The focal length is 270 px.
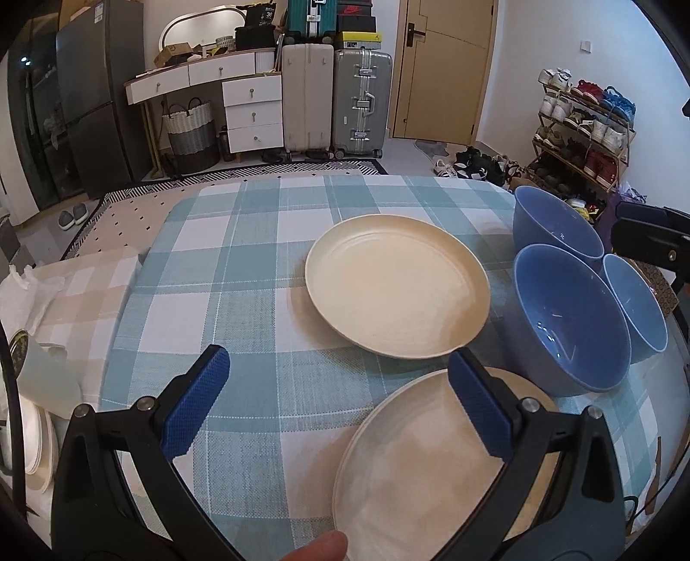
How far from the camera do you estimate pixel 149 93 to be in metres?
1.22

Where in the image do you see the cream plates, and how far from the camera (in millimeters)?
[397, 289], 330 millimeters

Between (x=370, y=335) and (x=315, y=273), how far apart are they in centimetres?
9.9

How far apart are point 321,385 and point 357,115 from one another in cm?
196.4

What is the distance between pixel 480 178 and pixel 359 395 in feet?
6.97

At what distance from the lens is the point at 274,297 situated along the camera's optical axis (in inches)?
12.41

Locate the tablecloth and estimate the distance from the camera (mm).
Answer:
(259, 268), 349 mm

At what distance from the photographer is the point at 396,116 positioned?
7.690ft

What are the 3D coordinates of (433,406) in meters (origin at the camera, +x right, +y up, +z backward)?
(0.090, -0.128, -0.213)

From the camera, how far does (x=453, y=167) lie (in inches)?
75.94

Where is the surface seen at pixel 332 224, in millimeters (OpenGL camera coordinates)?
(-8, 75, -427)

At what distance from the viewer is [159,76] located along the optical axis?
1.15m

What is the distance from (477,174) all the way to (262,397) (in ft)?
7.23

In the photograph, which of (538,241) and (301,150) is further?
(301,150)

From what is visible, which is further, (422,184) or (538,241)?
(422,184)

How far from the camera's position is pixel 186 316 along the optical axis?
0.930 feet

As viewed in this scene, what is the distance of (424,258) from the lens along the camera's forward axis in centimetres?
37.1

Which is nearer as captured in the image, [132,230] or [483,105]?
[132,230]

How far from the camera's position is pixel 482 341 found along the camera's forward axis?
0.902 feet
